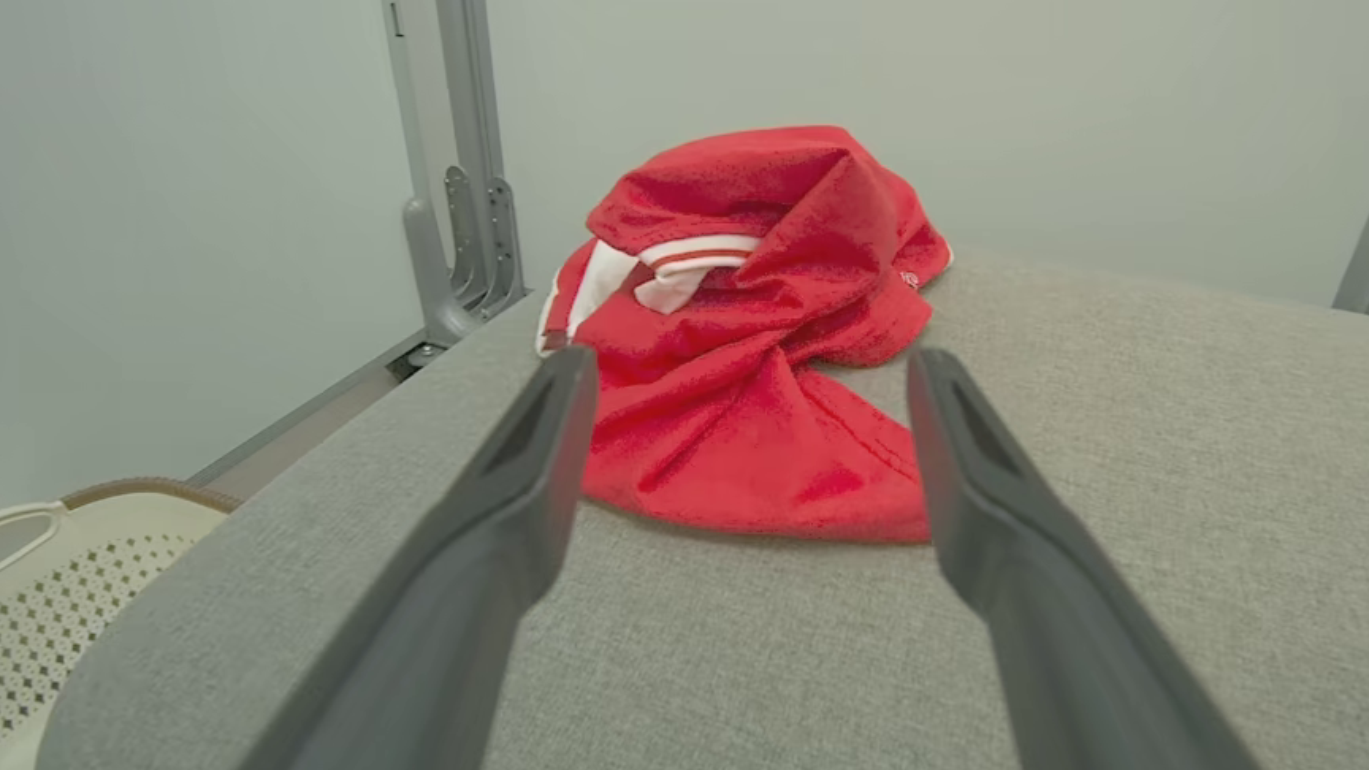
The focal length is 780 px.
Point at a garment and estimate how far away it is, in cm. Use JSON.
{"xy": [761, 257], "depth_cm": 34.8}
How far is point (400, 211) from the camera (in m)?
0.865
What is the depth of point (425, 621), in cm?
6.6
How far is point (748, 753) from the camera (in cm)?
21.8
